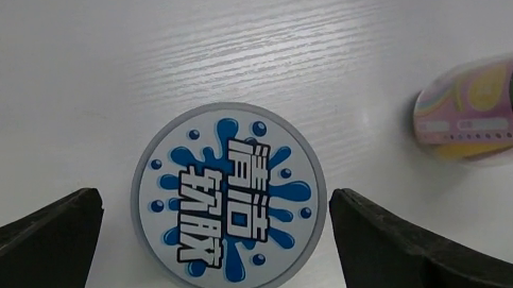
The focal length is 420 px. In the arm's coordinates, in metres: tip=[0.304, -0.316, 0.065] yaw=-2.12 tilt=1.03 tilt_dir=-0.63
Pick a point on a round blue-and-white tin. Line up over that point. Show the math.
Round blue-and-white tin: pixel (231, 200)
Where the gripper would land: (213, 196)
Error right in the image ≈ 0.005 m
Error up in the image ≈ -0.002 m
Image right, in the arm's axes = (cos(yaw), sin(yaw)) = (cos(-2.12), sin(-2.12)) = (-0.522, -0.853)
Image up, in the arm's axes = (-sin(yaw), cos(yaw)) = (0.853, -0.522)
Move = error right · image right + error up · image up = 0.005 · (-0.522, -0.853) + (-0.002) · (0.853, -0.522) = (-0.004, -0.003) m
Goal = tip + move = (0.304, -0.316) + (-0.004, -0.003) = (0.300, -0.319) m
Length of the move = √((-0.004)² + (-0.003)²) = 0.005 m
Already lined up (within 0.02 m)? 0.005 < 0.02, so yes
